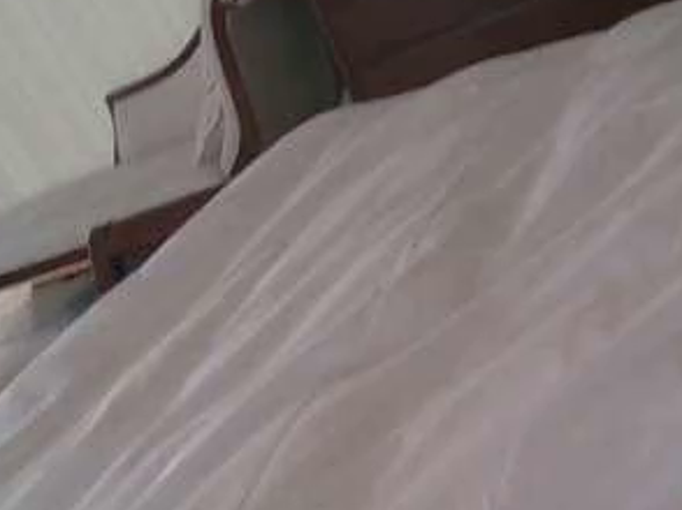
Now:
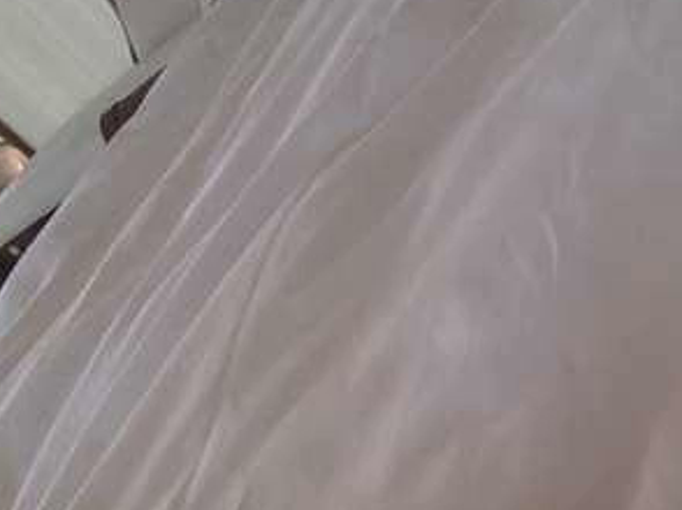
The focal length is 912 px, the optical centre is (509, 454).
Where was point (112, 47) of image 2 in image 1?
[97, 144]
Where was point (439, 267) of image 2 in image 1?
[406, 504]
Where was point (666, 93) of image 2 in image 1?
[576, 429]
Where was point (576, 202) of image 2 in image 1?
[506, 487]
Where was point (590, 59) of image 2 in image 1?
[533, 381]
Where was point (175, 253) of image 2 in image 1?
[182, 414]
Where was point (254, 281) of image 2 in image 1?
[259, 468]
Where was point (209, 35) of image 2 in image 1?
[223, 210]
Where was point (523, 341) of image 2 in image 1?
out of view
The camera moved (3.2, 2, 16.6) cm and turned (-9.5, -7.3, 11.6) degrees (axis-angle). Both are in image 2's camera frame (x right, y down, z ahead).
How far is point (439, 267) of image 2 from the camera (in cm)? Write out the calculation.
Match in image 1: (406, 504)
Lens distortion: small
Without the rotation = (406, 504) rotated by (9.5, 7.3, -11.6) degrees = (519, 361)
Parallax in y = 361 - 267 = 94 px
Pixels from centre = 361 - 454 = -93 px
Depth = (focal length * move down - pixels from centre * move ahead) / parallax = (912 * 2 - (-93) * 16.6) / 94 = (1824 - (-1543.8)) / 94 = 3367.8 / 94 = 35.8 cm
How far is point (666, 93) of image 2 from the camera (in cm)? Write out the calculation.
Match in image 1: (576, 429)
Lens distortion: small
Without the rotation = (576, 429) rotated by (9.5, 7.3, -11.6) degrees = (674, 249)
Parallax in y = 249 - 93 = 156 px
Pixels from centre = 249 - 454 = -205 px
Depth = (focal length * move down - pixels from centre * move ahead) / parallax = (912 * 2 - (-205) * 16.6) / 156 = (1824 - (-3403)) / 156 = 5227 / 156 = 33.5 cm
